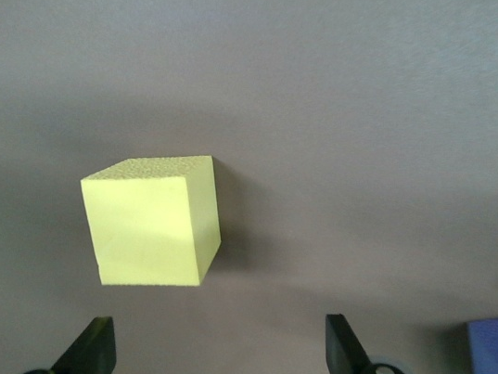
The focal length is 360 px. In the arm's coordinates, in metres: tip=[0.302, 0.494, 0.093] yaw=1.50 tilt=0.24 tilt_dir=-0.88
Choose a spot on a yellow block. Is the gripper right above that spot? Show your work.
Yellow block: pixel (151, 207)
Where the gripper would land: (250, 239)
Error right in the image ≈ -0.041 m
Error up in the image ≈ 0.044 m
Image right, in the arm's axes = (cos(yaw), sin(yaw)) = (cos(1.50), sin(1.50)) = (0.071, 0.997)
Image up, in the arm's axes = (-sin(yaw), cos(yaw)) = (-0.997, 0.071)
Move = error right · image right + error up · image up = -0.041 · (0.071, 0.997) + 0.044 · (-0.997, 0.071) = (-0.047, -0.038) m
Target = tip + move = (0.302, 0.494) + (-0.047, -0.038) = (0.255, 0.456) m
Length of the move = √((-0.047)² + (-0.038)²) = 0.060 m
Lined up (within 0.02 m)? 0.060 ≥ 0.02, so no
